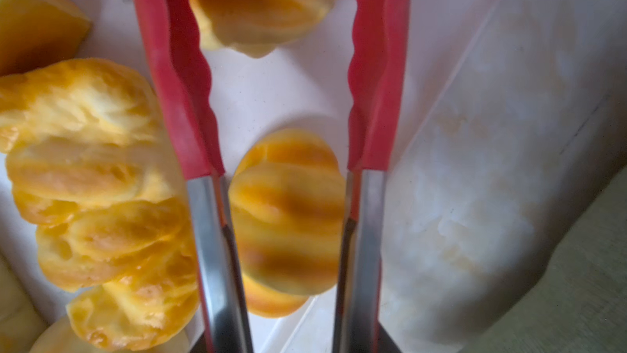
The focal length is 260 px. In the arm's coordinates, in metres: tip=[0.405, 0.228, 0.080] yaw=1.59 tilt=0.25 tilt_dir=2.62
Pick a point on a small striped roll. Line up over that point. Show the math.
Small striped roll: pixel (286, 218)
Going straight down, the gripper lands at: (286, 298)
Error right in the image ≈ 0.001 m
Error up in the image ≈ 0.031 m
Image right, in the arm's axes = (cos(yaw), sin(yaw)) = (cos(1.59), sin(1.59)) = (-0.019, 1.000)
Image up, in the arm's axes = (-sin(yaw), cos(yaw)) = (-1.000, -0.019)
Move = error right × image right + error up × image up = 0.001 × (-0.019, 1.000) + 0.031 × (-1.000, -0.019) = (-0.031, 0.000) m
Goal = tip + move = (0.405, 0.228) + (-0.031, 0.000) = (0.374, 0.228) m
Length of the move = √((-0.031)² + 0.000²) = 0.031 m
Lined up to begin with (within 0.02 m)? 0.031 ≥ 0.02, so no
